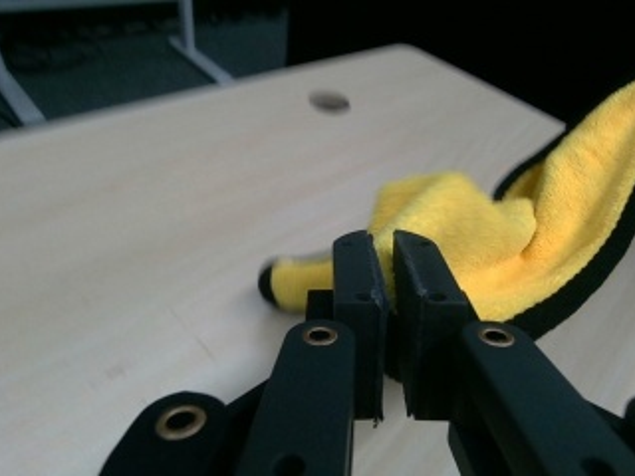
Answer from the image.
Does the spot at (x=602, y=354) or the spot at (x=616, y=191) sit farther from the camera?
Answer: The spot at (x=602, y=354).
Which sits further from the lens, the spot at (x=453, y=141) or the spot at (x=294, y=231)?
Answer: The spot at (x=453, y=141).
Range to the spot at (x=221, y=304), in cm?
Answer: Around 28.4cm.
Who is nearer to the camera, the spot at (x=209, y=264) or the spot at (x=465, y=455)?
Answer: The spot at (x=465, y=455).
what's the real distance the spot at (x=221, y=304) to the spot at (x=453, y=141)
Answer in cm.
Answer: Around 32.6cm.
